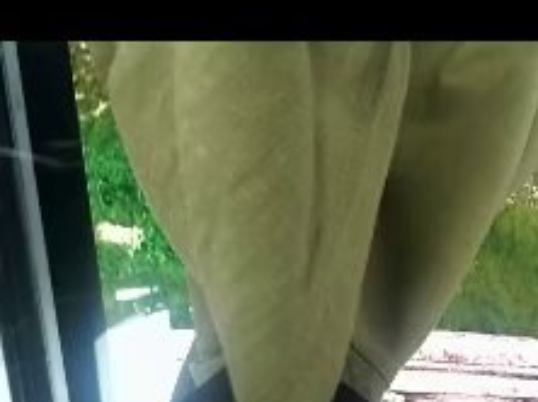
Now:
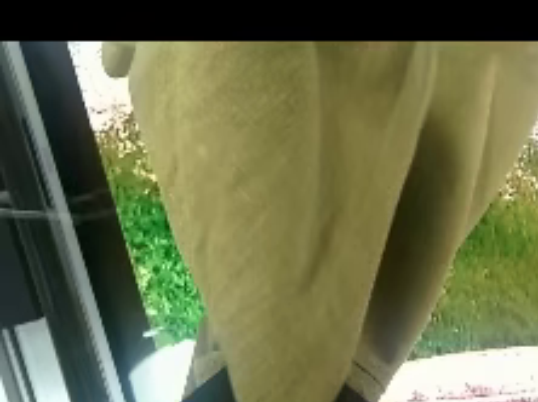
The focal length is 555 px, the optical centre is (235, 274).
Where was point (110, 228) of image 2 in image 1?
[74, 192]
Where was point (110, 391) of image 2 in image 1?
[49, 365]
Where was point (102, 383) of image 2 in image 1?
[42, 356]
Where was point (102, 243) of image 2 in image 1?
[64, 207]
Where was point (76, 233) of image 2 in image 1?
[36, 191]
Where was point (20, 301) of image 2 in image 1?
out of view
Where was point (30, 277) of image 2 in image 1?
out of view
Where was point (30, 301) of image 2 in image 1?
out of view
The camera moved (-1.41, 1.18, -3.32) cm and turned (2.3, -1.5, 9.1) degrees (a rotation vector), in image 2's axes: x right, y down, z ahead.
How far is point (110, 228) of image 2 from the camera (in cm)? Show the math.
Match in image 1: (74, 192)
Lens distortion: small
Without the rotation = (74, 192) rotated by (-2.3, 1.5, -9.1) degrees = (81, 240)
Parallax in x = 81 − 110 = -29 px
Pixels from centre = 81 − 235 = -154 px
Depth = (focal length × move right − pixels from centre × move ahead) ÷ parallax = (555 × (-1.41) − (-154) × (-3.32)) ÷ (-29) = (-782.55 − 511.28) ÷ (-29) = -1293.83 ÷ (-29) = 44.6 cm
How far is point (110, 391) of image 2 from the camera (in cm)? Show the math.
Match in image 1: (49, 365)
Lens distortion: small
Without the rotation = (49, 365) rotated by (-2.3, 1.5, -9.1) degrees = (82, 414)
Parallax in x = 82 − 110 = -28 px
Pixels from centre = 82 − 235 = -153 px
Depth = (focal length × move right − pixels from centre × move ahead) ÷ parallax = (555 × (-1.41) − (-153) × (-3.32)) ÷ (-28) = (-782.55 − 507.96) ÷ (-28) = -1290.51 ÷ (-28) = 46.1 cm
